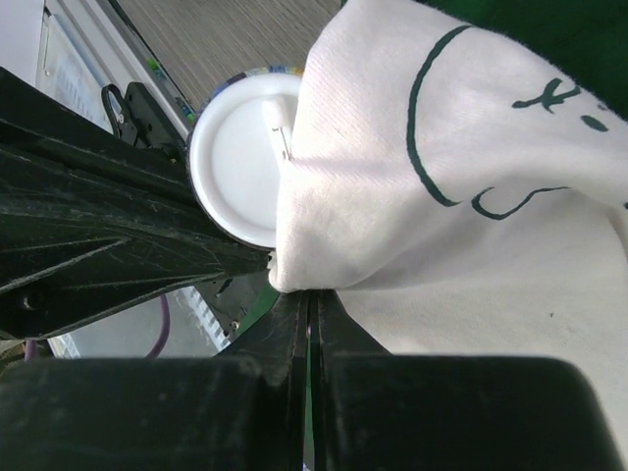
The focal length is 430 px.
Question: distance camera the brooch at (235, 177)
A rough figure will do.
Answer: approximately 103 millimetres

Question: Compared with point (597, 21), is the clothing at (490, 195) closer to the camera? Answer yes or no.
Answer: yes

Question: What's the depth of point (432, 166) in this frame? A rough figure will do.
Answer: approximately 90 millimetres

Question: Give the depth of point (490, 65) relative to the camera. A rough figure will do.
Answer: approximately 96 millimetres

Question: If you stretched a string from the clothing at (490, 195) straight to the brooch at (235, 177), how long would it be? A rough figure will do.
Answer: approximately 60 millimetres

Question: Along the viewing direction, how far away is point (599, 161)? A rough figure will do.
Answer: approximately 85 millimetres

Question: how far between point (241, 212) and point (428, 25)
A rough figure will do.
Answer: approximately 64 millimetres

Question: What depth would a depth sensor at the camera report for point (94, 188)? A rough figure will do.
Answer: approximately 102 millimetres

